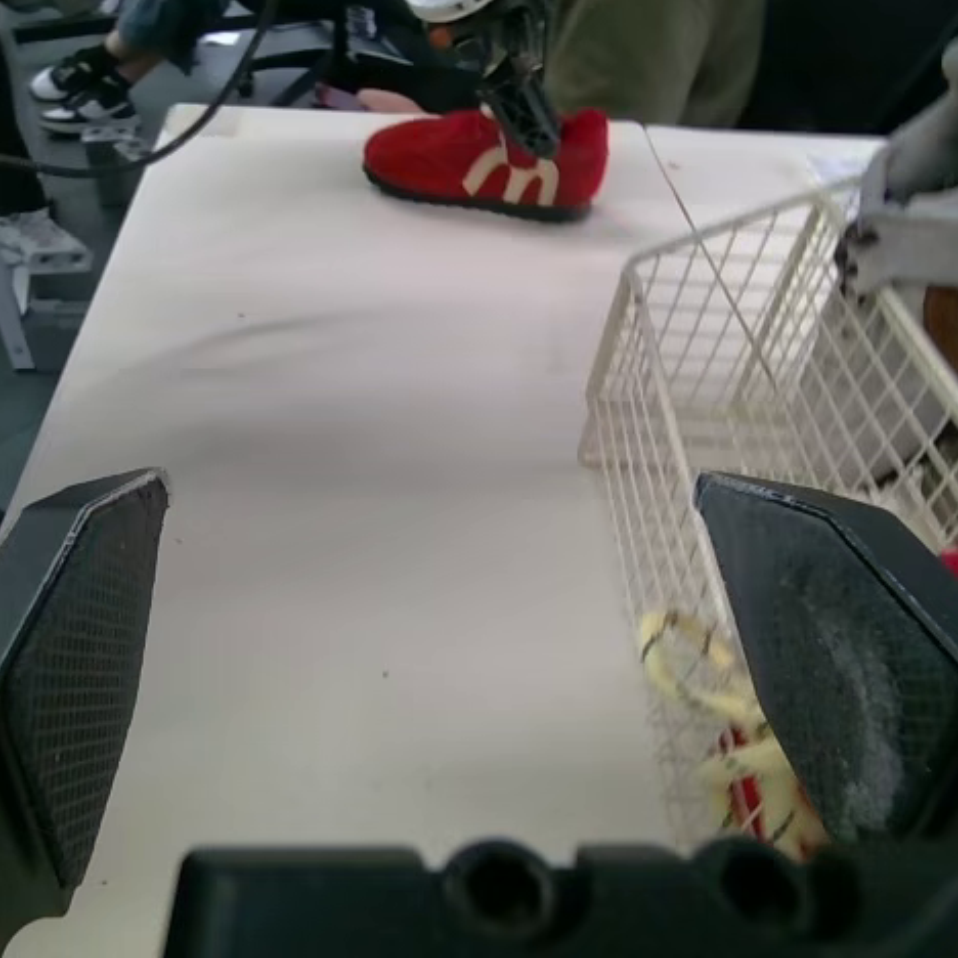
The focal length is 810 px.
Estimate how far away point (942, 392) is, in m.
0.231
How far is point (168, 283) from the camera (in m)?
0.467
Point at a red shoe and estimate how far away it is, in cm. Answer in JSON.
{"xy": [432, 160], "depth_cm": 52.0}
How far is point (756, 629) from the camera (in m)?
0.089
